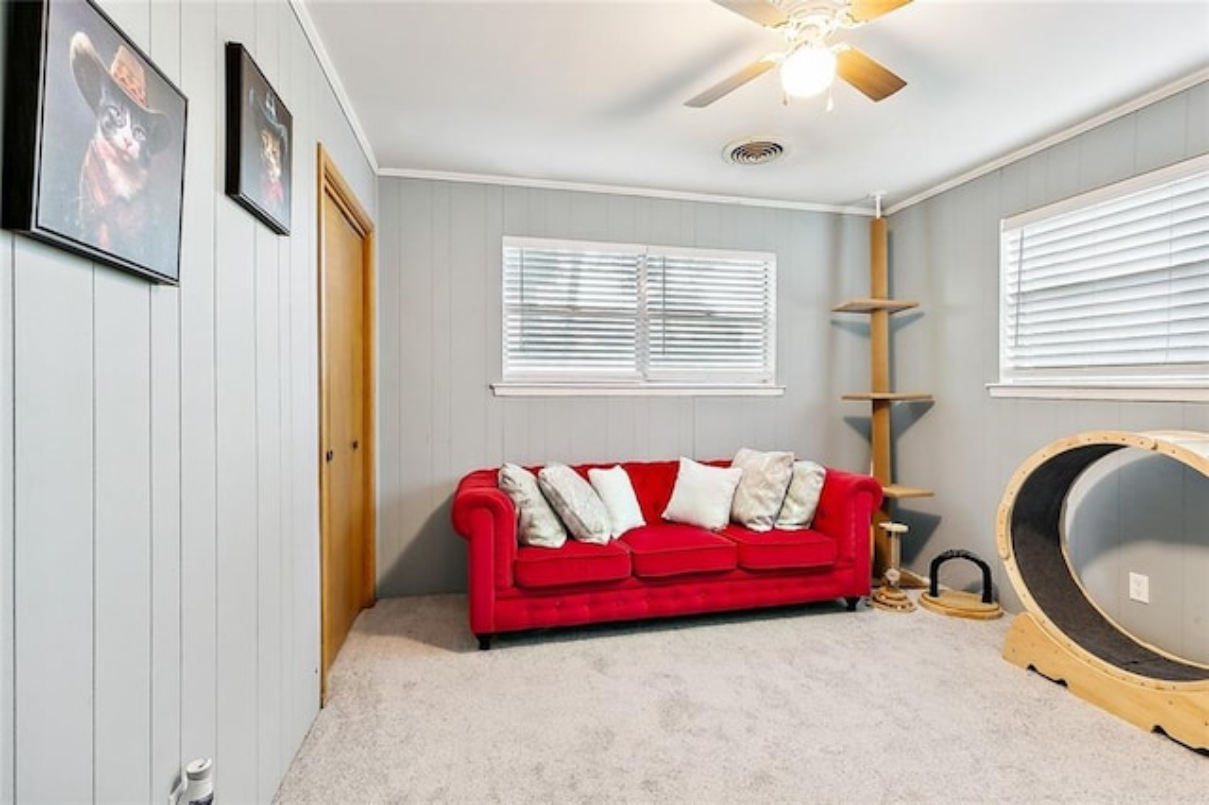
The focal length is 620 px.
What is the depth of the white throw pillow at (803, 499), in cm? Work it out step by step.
Edge pixels: (813, 461), (791, 531)
Real span: about 40.6 cm
Apparent span = sqrt((813 - 791)^2 + (531 - 461)^2) = 73 px
Distance = focal length * real span / apparent span = 620 * 40.6 / 73 = 344.8 cm
